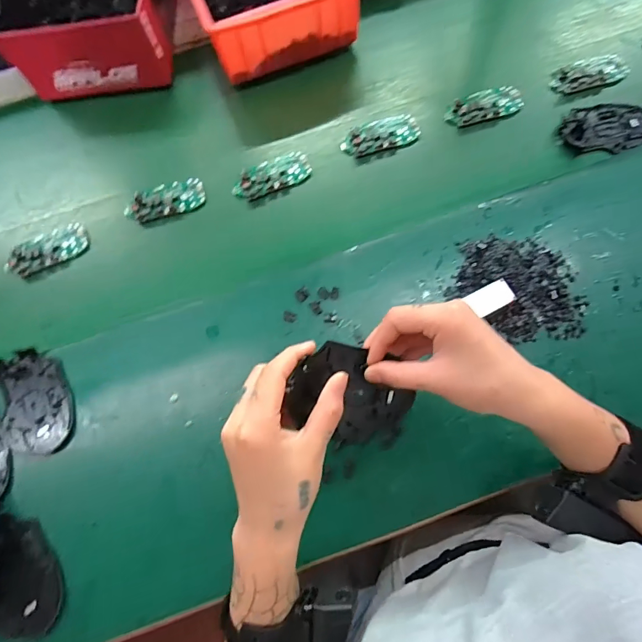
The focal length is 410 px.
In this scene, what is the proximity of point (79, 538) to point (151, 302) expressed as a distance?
248 millimetres

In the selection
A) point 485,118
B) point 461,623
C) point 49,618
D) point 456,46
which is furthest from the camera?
point 456,46

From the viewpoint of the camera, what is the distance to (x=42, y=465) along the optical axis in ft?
1.412

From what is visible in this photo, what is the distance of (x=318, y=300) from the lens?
0.464 meters

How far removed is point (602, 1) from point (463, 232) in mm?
469

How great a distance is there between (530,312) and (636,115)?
31.8 cm

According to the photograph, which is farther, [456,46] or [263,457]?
[456,46]

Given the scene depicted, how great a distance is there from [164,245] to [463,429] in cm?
40.5

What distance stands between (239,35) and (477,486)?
23.25 inches

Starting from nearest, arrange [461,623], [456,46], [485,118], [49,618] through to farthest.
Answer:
[461,623] → [49,618] → [485,118] → [456,46]

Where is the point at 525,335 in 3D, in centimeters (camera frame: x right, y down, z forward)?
(22.0, 1.7, 42.8)

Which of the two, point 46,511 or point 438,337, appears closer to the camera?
point 438,337

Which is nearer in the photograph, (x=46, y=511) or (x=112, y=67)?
(x=46, y=511)

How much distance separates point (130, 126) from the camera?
61.3 cm

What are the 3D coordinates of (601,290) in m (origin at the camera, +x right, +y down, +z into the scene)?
(0.312, -0.033, 0.440)

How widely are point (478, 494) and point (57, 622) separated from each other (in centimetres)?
41.3

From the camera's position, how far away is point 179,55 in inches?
24.04

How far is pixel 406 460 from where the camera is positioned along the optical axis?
1.322ft

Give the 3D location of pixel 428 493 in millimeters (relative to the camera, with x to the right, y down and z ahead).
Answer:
(107, 170, 394)

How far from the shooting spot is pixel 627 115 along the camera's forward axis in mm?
515

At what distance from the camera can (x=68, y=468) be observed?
0.428 m

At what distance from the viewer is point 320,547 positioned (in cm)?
38.3

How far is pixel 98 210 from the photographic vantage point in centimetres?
55.1
